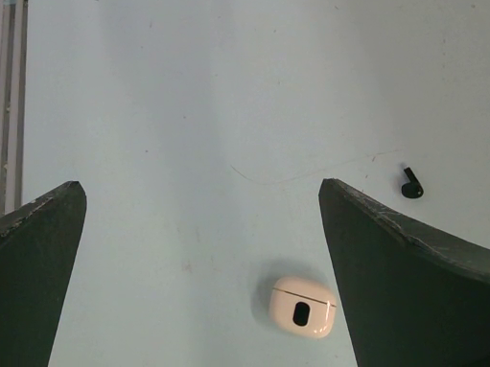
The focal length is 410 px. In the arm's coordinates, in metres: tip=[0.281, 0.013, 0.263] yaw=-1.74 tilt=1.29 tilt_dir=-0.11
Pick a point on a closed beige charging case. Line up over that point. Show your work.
Closed beige charging case: pixel (303, 306)
Going straight down, the gripper lands at: (254, 269)
Error right in the image: about 0.040 m
Error up in the image: about -0.033 m
Image right, in the arm's axes = (cos(yaw), sin(yaw)) = (cos(-1.74), sin(-1.74)) = (-0.168, -0.986)
Image up, in the arm's axes = (-sin(yaw), cos(yaw)) = (0.986, -0.168)
Move = error right * image right + error up * image up = 0.040 * (-0.168, -0.986) + (-0.033) * (0.986, -0.168) = (-0.039, -0.034) m
Goal = tip + move = (0.281, 0.013) + (-0.039, -0.034) = (0.242, -0.021) m
Distance to move = sqrt((-0.039)^2 + (-0.034)^2) = 0.052 m
Lined up already (within 0.02 m)? 0.052 >= 0.02, so no
